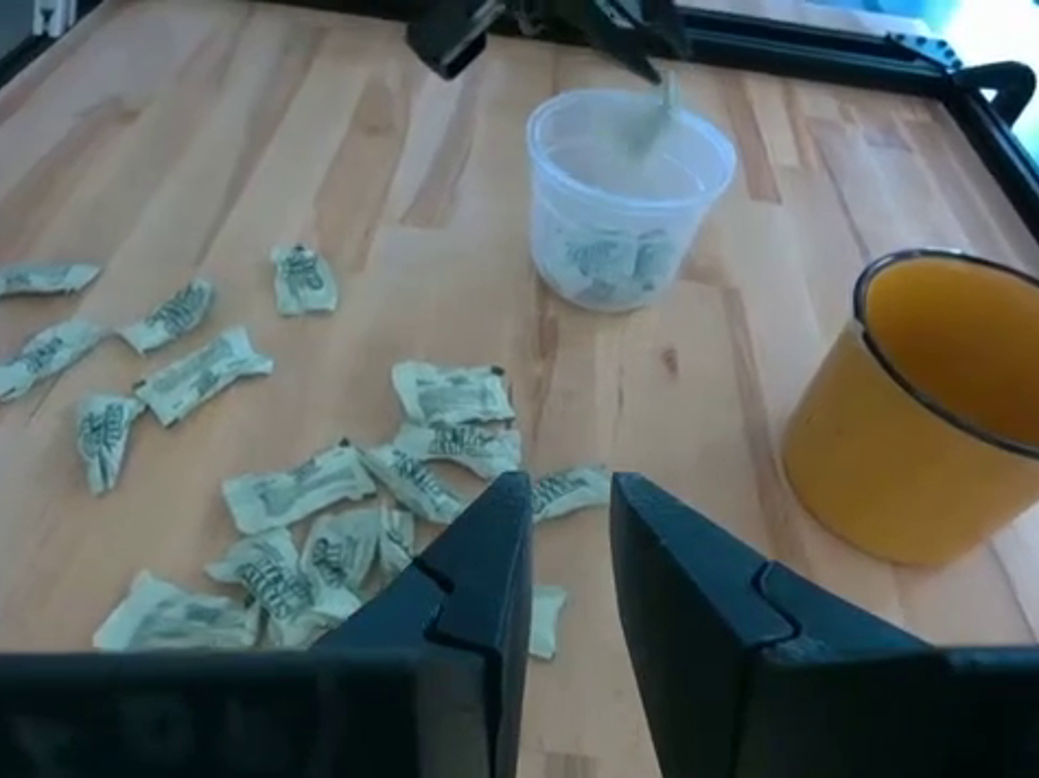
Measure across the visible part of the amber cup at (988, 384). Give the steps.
Real size: about 13.2 cm
Opposite edges: (903, 563), (1037, 283)
Size in the image = sqrt((1037 - 903)^2 + (563 - 283)^2) = 310 px
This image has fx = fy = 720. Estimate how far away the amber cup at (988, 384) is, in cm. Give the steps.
Depth = focal length * real size / size in the image = 720 * 13.2 / 310 = 30.7 cm
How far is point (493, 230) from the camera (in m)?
0.435
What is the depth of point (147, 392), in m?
0.321
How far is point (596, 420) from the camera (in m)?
0.348
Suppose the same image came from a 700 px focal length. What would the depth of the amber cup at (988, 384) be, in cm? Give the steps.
Depth = focal length * real size / size in the image = 700 * 13.2 / 310 = 29.8 cm
